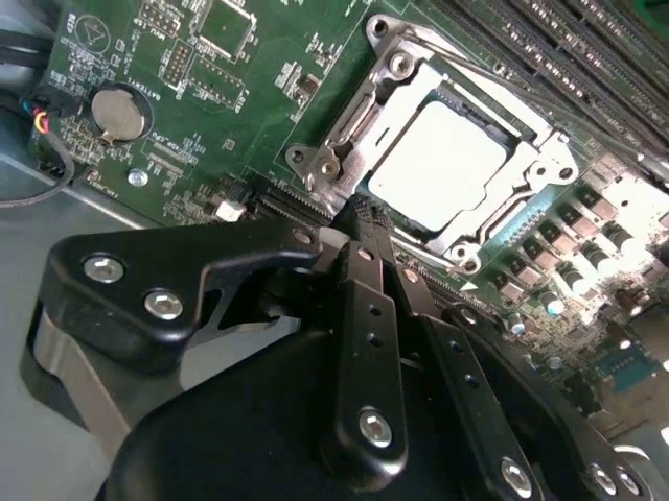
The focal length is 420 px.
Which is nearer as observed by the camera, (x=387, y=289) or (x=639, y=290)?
(x=387, y=289)

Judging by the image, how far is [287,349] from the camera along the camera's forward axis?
0.261ft

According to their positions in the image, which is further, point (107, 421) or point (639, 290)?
point (639, 290)

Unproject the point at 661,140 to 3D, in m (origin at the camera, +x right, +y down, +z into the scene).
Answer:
(0.126, -0.041, 0.157)

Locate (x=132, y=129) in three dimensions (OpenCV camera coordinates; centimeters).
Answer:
(-7.8, -4.6, 16.0)

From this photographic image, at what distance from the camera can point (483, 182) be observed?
0.163m

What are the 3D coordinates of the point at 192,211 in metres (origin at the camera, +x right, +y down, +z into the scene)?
(-0.062, -0.017, 0.184)

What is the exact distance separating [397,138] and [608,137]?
3.22 inches

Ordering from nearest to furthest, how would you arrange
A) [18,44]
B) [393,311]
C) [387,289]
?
[393,311] → [387,289] → [18,44]

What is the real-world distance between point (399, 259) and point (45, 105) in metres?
0.152

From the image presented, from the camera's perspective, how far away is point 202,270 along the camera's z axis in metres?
0.082

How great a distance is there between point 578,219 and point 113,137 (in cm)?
19.1

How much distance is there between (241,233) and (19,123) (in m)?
0.146

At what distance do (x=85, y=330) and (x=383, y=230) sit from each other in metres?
0.099

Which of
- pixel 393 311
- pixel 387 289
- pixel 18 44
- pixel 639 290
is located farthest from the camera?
pixel 639 290

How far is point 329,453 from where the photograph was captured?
61mm

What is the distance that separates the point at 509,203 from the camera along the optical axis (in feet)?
0.558

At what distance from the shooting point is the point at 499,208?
17.1 cm

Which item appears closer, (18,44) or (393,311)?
(393,311)

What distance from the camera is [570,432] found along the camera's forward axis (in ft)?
0.278

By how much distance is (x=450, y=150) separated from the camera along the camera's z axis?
0.512 ft

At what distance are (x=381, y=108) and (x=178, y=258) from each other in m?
0.099

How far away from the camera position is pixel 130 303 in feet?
0.221
